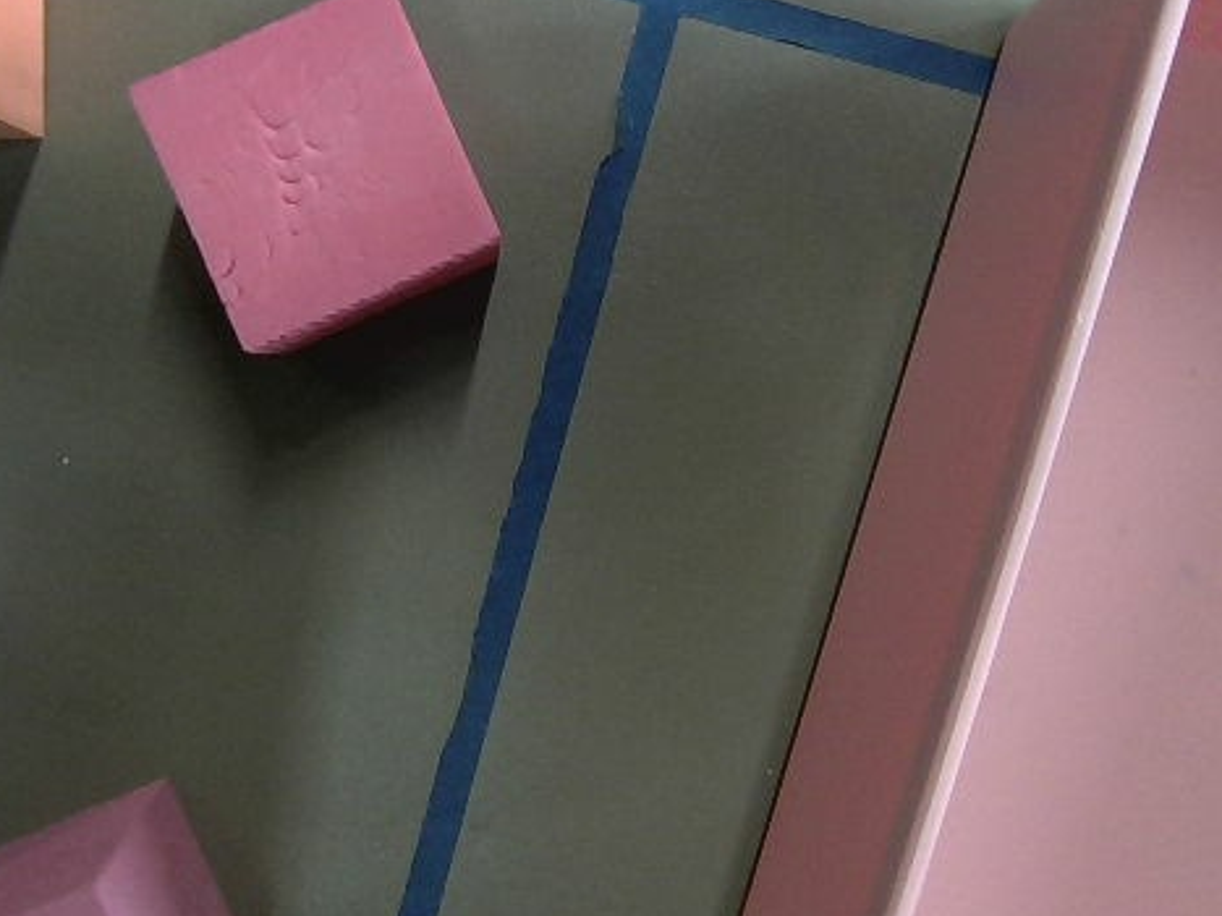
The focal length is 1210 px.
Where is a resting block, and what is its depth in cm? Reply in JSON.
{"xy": [310, 147], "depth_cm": 24.4}
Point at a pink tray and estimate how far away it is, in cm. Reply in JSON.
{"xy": [1066, 794], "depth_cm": 31.0}
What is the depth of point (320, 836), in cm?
30.7
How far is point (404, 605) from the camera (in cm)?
30.4
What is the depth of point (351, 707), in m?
0.30
